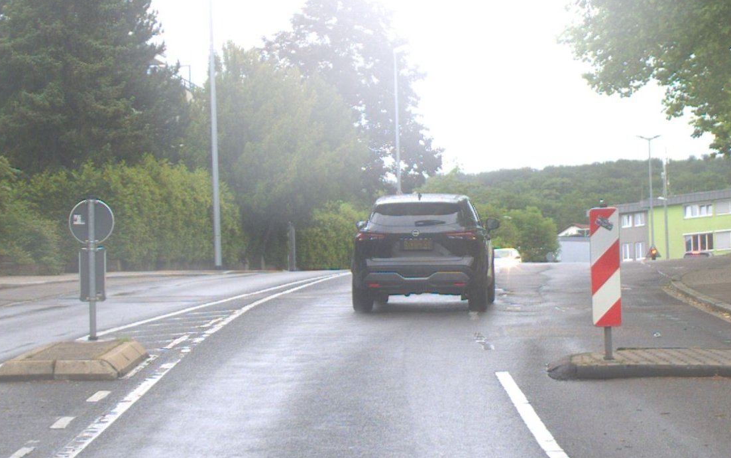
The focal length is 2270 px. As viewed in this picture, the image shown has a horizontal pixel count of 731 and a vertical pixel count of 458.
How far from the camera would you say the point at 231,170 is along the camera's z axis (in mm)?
79770

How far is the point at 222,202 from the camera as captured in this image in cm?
7417

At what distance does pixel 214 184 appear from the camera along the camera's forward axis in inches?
2912

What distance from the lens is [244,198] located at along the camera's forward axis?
78.6 m

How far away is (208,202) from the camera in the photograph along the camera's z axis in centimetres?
7189

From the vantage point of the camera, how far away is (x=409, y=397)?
56.0 ft

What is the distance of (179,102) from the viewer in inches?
3049

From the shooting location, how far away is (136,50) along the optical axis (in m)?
65.8
